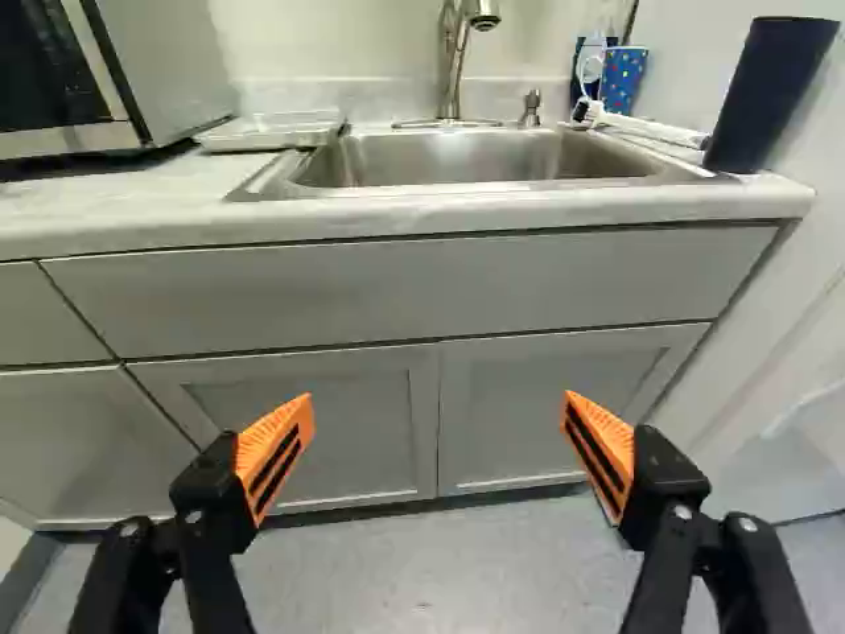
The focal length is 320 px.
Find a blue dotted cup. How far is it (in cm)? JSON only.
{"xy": [623, 79], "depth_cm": 64.4}
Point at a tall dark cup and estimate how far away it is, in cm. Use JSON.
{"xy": [770, 95], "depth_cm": 35.8}
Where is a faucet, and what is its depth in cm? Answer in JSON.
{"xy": [456, 60], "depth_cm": 65.2}
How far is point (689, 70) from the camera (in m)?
0.546
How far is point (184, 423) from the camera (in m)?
0.530
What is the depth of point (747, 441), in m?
0.470
